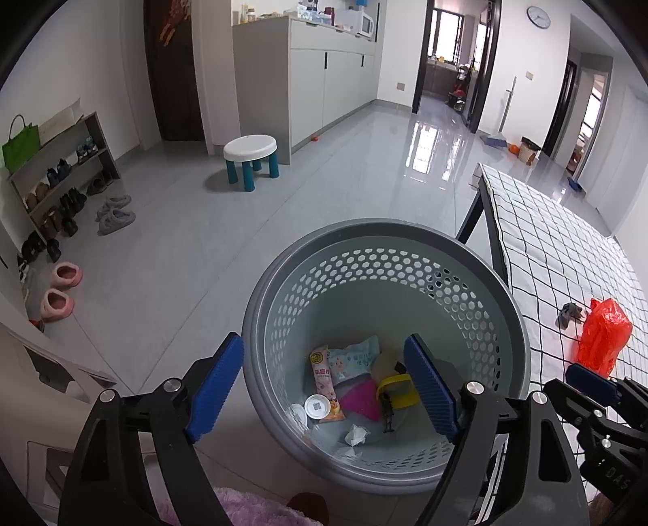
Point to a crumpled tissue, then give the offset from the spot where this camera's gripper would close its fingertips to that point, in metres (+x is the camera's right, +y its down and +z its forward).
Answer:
(355, 435), offset (0.045, 0.206, 0.174)

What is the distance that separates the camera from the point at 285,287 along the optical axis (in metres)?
0.23

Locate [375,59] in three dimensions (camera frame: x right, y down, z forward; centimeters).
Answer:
(52.3, -220.1, 184.9)

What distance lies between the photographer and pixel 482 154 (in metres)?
1.82

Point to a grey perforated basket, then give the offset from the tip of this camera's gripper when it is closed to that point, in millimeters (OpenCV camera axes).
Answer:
(365, 228), offset (44, -82, 135)

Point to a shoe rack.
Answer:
[61, 170]

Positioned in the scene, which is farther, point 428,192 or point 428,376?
point 428,192

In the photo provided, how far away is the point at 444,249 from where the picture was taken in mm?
261

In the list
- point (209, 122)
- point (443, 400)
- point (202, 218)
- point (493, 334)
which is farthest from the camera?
point (209, 122)

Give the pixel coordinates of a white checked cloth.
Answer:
(547, 227)

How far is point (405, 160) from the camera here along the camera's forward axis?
1.45 meters

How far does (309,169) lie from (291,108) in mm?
352

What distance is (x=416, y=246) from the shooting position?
0.28m

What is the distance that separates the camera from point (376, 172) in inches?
50.64

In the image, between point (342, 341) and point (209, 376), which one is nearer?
point (209, 376)

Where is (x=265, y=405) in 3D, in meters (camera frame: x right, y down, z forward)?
(-0.039, 0.087, 0.142)

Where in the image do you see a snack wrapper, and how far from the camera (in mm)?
(324, 376), 359 mm

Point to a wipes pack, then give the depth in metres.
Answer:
(352, 358), 0.386 metres

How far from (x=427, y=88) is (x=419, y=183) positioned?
382.3cm

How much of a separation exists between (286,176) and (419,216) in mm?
689

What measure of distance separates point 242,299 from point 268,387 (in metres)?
0.62

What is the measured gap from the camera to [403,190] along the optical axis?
47.12 inches

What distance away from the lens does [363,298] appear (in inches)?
13.51
